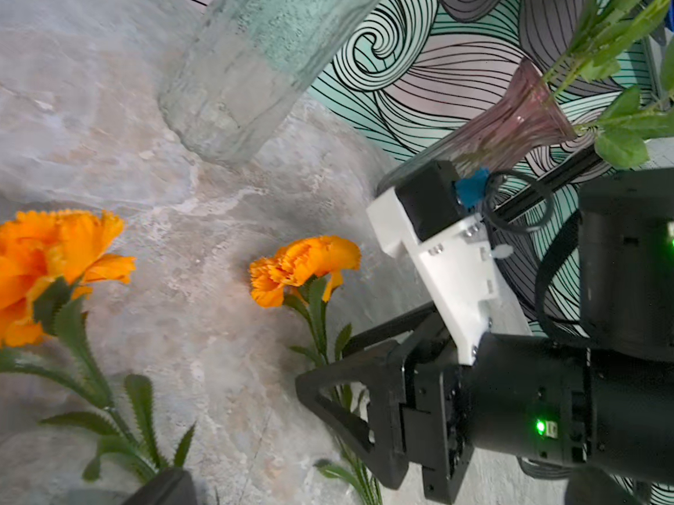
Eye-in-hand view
### Which has more distance from the camera: pixel 48,386 or pixel 56,48?
pixel 56,48

### Which is closer to where the photo was taken from, pixel 590,343 or pixel 51,168?
pixel 590,343

### camera distance: pixel 491,392 less than pixel 214,439?
yep

